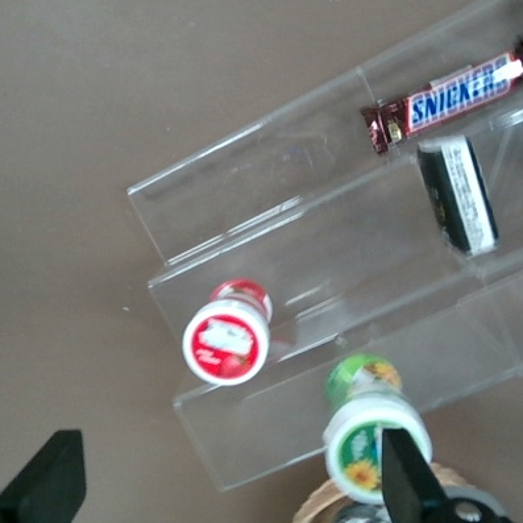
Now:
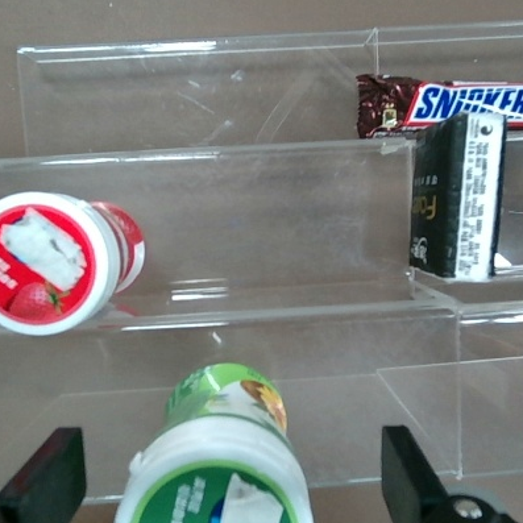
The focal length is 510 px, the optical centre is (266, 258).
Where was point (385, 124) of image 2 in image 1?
[393, 137]
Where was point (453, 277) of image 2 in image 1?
[471, 251]
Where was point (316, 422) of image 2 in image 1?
[417, 369]
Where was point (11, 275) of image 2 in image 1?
[215, 357]
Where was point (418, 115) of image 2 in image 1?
[414, 120]
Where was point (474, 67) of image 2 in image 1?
[446, 53]
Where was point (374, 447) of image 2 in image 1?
[458, 371]
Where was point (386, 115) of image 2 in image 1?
[392, 129]
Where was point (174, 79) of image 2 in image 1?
[232, 161]
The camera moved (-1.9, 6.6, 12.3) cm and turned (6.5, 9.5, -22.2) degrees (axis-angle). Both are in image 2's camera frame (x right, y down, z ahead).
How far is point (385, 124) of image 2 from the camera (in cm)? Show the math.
Match in image 1: (393, 137)
Lens distortion: small
Without the rotation = (393, 137) rotated by (-6.5, -9.5, 22.2) degrees = (330, 236)
Disparity in y = 236 - 124 = 112 px
Pixels from centre = 236 - 258 = -22 px
Depth = (focal length * move down - pixels from centre * move ahead) / disparity = (510 * 6.6 - (-22) * 12.3) / 112 = (3366 - (-270.6)) / 112 = 3636.6 / 112 = 32.5 cm
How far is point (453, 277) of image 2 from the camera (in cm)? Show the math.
Match in image 1: (471, 251)
Lens distortion: small
Without the rotation = (471, 251) rotated by (-6.5, -9.5, 22.2) degrees = (359, 366)
Disparity in x = 359 - 453 = -94 px
Pixels from centre = 359 - 266 = 93 px
Depth = (focal length * move right - pixels from centre * move ahead) / disparity = (510 * (-1.9) - 93 * 12.3) / (-94) = (-969 - 1143.9) / (-94) = -2112.9 / (-94) = 22.5 cm
